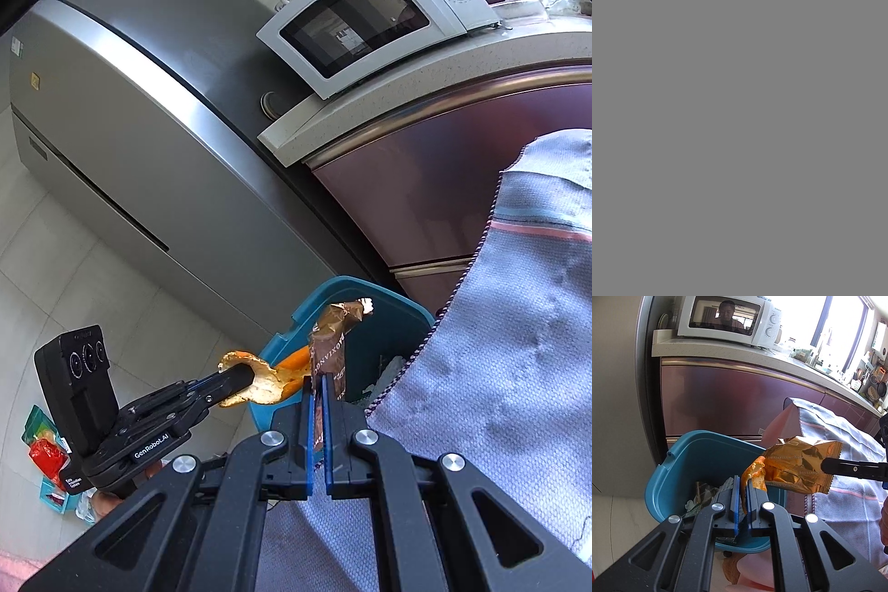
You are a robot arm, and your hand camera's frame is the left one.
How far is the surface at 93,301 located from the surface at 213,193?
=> approximately 89.9 cm
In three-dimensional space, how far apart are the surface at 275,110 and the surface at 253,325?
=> approximately 76.5 cm
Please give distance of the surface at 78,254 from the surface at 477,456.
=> approximately 139.2 cm
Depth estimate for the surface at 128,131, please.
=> approximately 42.2 cm
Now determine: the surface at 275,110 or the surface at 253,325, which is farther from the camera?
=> the surface at 253,325
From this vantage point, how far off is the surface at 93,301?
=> approximately 99.2 cm
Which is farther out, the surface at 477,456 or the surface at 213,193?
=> the surface at 213,193
